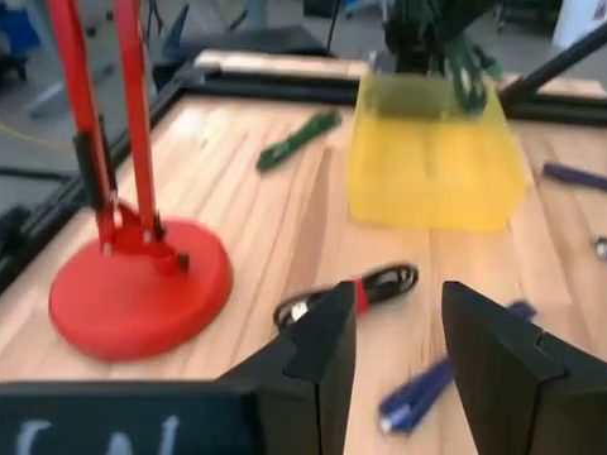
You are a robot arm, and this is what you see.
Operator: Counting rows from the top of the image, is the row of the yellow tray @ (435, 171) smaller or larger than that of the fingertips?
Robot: The row number is smaller for the yellow tray @ (435, 171).
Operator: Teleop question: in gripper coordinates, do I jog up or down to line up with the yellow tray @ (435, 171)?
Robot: The gripper should go down.
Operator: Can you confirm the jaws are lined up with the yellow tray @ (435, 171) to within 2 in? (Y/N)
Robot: N
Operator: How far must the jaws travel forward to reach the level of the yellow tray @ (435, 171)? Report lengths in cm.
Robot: 43.2 cm ahead.
